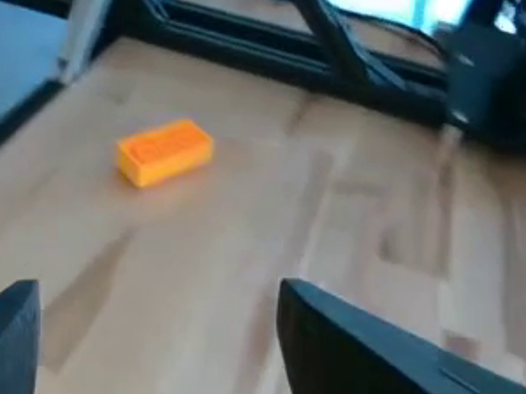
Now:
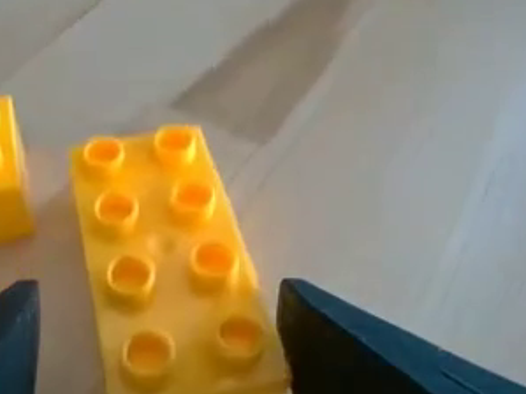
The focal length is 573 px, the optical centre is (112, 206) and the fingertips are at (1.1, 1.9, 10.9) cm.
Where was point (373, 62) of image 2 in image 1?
[124, 312]
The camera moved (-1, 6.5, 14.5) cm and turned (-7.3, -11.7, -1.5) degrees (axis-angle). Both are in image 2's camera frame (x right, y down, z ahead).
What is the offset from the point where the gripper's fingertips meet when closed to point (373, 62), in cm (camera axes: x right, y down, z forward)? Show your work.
Match in image 1: (124, 312)
Lens distortion: small
With the camera's turn undone = (124, 312) rotated by (7.3, 11.7, 1.5) degrees = (240, 241)
Shift in y = 241 - 62 = 179 px
Pixels from centre = 241 - 206 = 35 px
Depth = (focal length * move down - pixels from centre * move ahead) / shift = (573 * 6.5 - 35 * 14.5) / 179 = (3724.5 - 507.5) / 179 = 3217 / 179 = 18.0 cm
Right of the camera = (x - centre x) * depth / focal length = (373 - 112) * 18.0 / 573 = 8.2 cm
Down from the camera = (y - centre y) * depth / focal length = (62 - 206) * 18.0 / 573 = -4.5 cm
From the fingertips = (right, down, depth) - fingertips = (8.2, -4.5, 18.0) - (1.1, 1.9, 10.9) = (7.1, -6.4, 7.1) cm
Is that point where the fingertips would close? no
